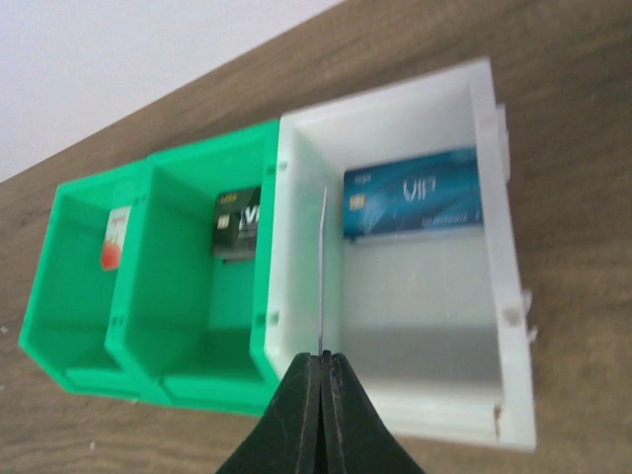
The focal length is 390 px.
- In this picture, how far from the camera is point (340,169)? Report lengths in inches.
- Along the camera's viewing axis, point (340,169) is 10.8 inches out.
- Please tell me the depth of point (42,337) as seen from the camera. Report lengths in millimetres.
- In camera coordinates, point (42,337) has a depth of 315 millimetres.
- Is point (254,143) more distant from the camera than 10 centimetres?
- yes
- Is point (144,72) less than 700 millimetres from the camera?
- yes
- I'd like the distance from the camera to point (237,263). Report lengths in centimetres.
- The z-distance from the camera to point (237,263) is 32.2 centimetres.
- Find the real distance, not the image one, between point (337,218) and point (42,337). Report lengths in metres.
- Point (337,218) and point (42,337) sit about 0.263 metres from each other.
